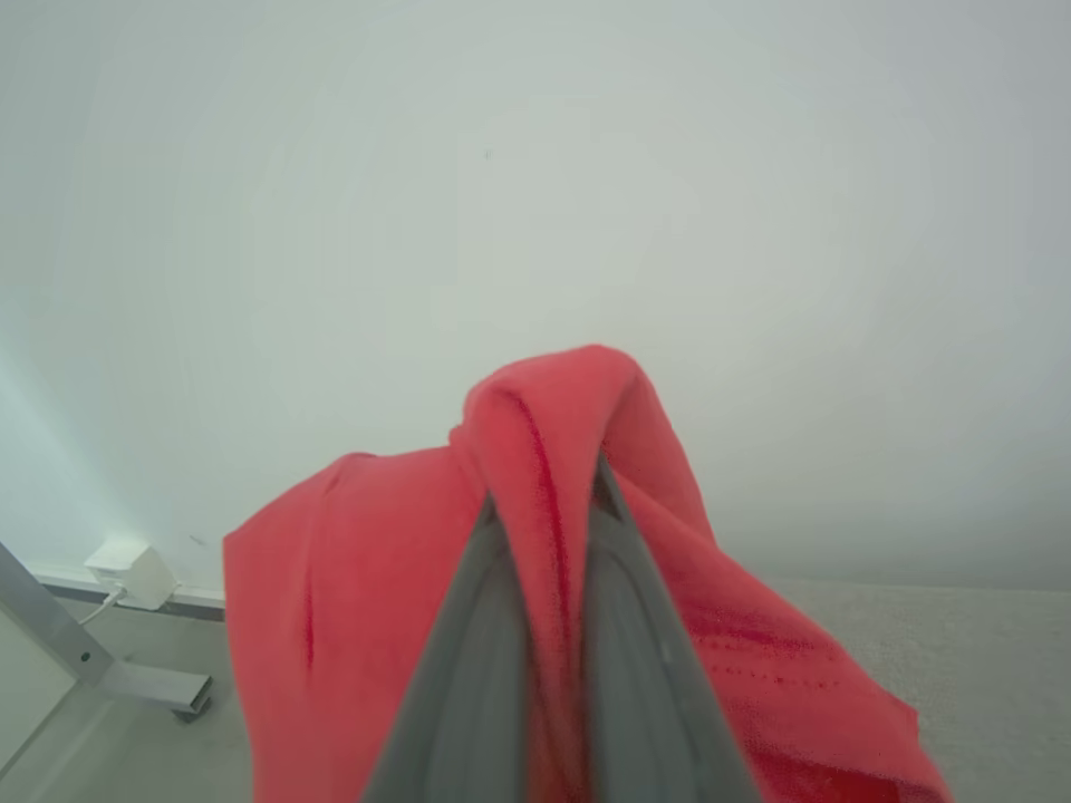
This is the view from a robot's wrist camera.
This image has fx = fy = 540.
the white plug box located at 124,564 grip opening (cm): 12
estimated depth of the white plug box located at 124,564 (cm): 78
